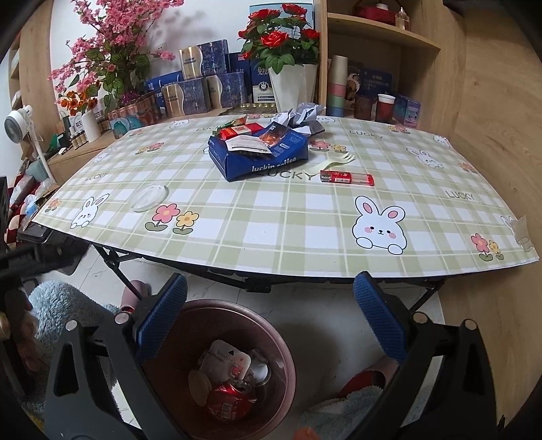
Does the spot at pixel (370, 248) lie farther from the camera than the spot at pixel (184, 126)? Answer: no
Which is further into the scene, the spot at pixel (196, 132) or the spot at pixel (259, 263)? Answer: spot at pixel (196, 132)
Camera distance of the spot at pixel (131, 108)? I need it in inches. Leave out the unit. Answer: 25.4
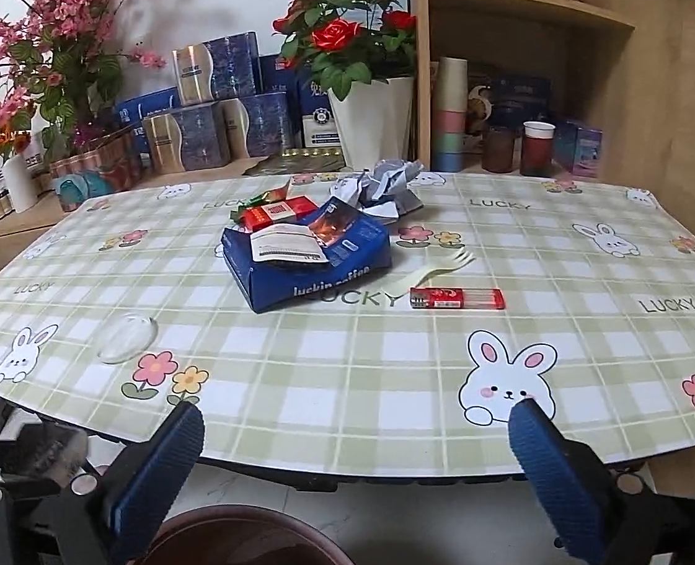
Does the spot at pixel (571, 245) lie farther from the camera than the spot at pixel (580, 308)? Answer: yes
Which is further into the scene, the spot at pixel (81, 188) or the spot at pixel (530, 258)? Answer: spot at pixel (81, 188)
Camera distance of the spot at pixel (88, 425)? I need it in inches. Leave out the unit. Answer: 9.2
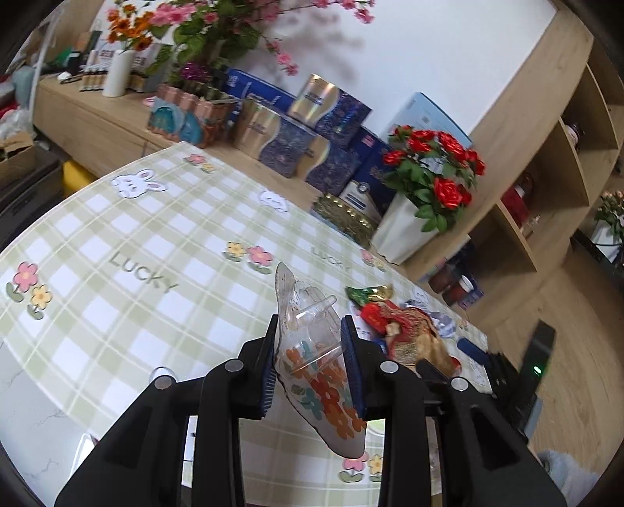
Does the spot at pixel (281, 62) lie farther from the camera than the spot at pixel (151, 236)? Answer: yes
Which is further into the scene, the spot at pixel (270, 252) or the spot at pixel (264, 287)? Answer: spot at pixel (270, 252)
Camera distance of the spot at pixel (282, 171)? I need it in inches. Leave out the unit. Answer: 28.2
